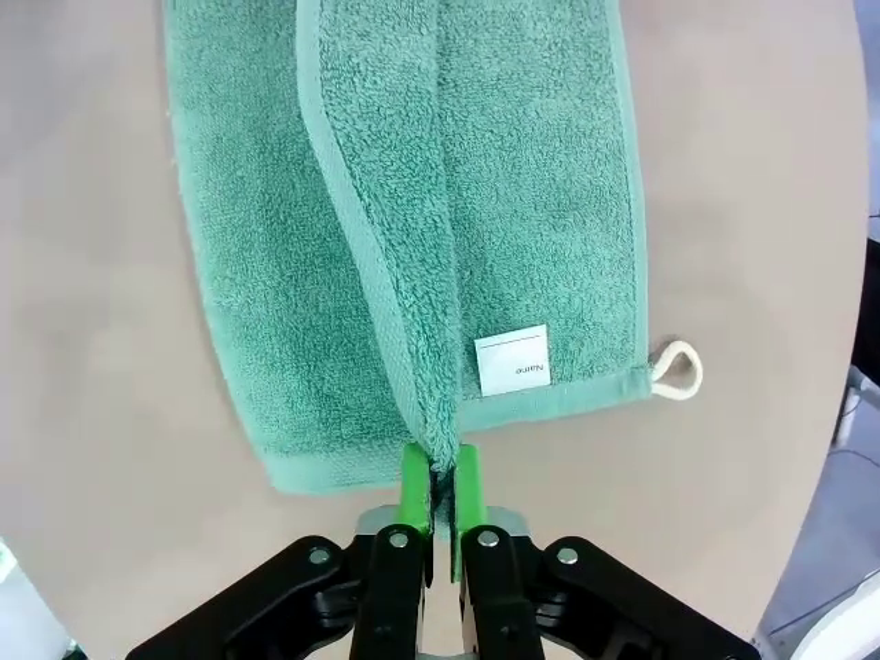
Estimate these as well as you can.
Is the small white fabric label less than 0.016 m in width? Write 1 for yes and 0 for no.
0
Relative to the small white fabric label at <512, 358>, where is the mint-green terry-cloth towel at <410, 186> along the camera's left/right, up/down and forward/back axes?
0.040 m left, 0.056 m up, 0.065 m back.
